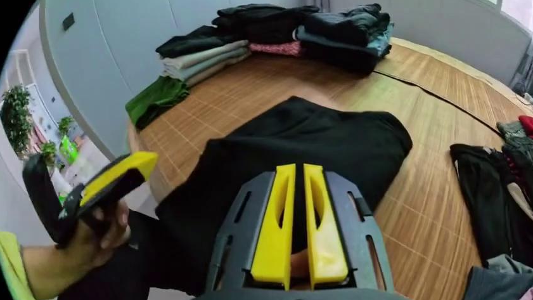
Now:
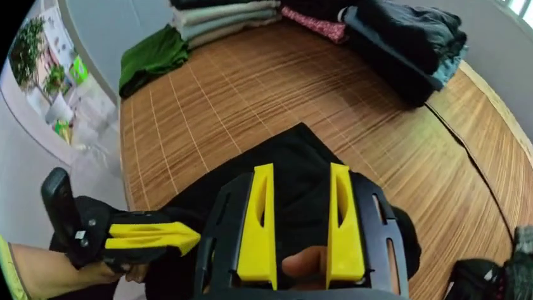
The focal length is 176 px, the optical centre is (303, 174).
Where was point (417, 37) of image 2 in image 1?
[348, 27]
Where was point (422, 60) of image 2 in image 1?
[356, 40]
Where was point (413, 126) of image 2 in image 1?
[370, 85]
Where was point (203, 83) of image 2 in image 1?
[209, 101]
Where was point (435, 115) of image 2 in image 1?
[384, 75]
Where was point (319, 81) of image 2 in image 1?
[292, 80]
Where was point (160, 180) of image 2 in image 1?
[192, 159]
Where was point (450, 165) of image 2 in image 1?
[409, 98]
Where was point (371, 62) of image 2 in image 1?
[326, 59]
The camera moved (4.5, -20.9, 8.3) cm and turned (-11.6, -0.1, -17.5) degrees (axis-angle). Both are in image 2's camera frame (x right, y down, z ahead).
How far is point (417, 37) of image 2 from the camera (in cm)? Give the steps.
In image 1: (348, 27)
Lens distortion: too large to triangulate
Depth ≈ 30.4 cm
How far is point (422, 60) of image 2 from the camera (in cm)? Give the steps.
In image 1: (356, 40)
Lens distortion: too large to triangulate
Depth ≈ 33.6 cm
